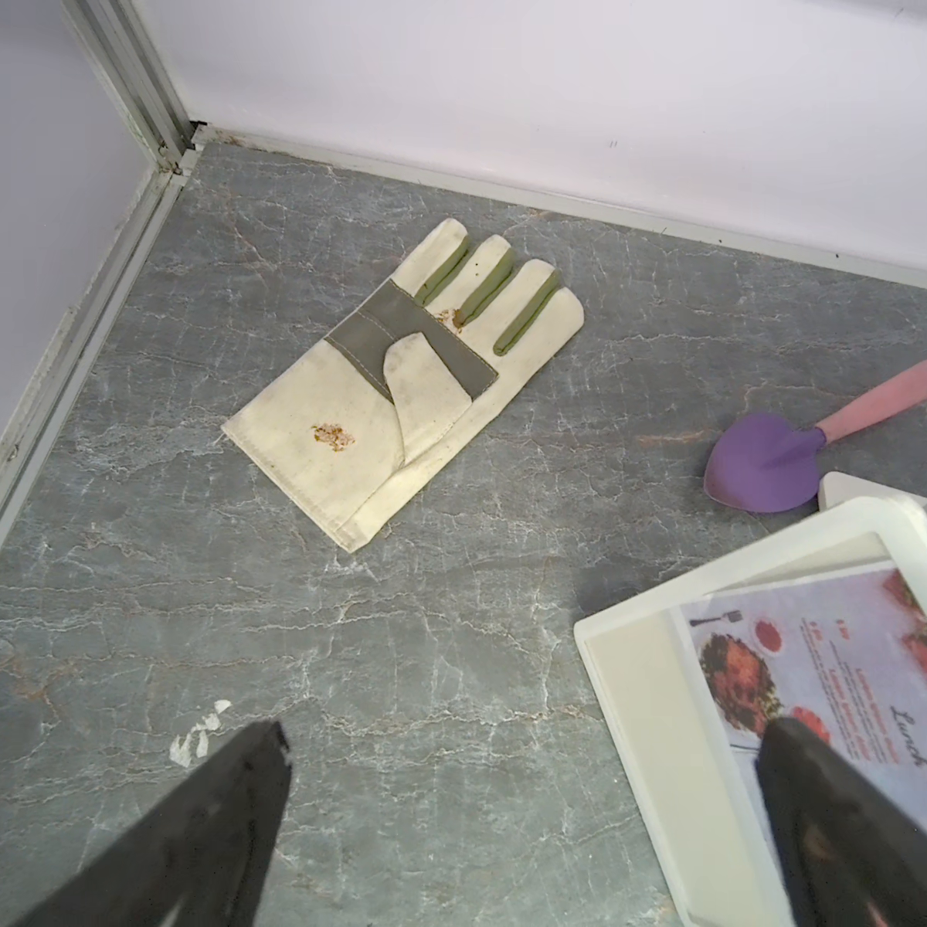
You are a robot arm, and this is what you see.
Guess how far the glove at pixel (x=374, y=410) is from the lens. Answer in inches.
14.9 inches

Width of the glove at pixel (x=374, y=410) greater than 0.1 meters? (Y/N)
Y

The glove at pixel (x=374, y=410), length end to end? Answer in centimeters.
24.0 centimeters

